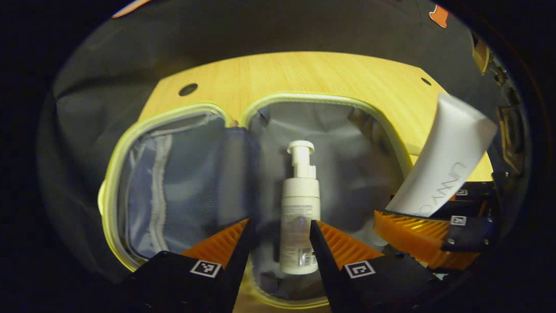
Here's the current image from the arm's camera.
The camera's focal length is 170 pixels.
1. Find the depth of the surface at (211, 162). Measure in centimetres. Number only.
22.1
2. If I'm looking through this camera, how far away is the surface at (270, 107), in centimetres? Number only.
23.6
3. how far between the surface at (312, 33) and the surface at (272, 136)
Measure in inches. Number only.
14.4
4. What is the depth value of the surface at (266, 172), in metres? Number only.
0.231
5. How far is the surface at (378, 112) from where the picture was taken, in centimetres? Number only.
21.1
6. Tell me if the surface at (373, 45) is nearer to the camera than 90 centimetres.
yes
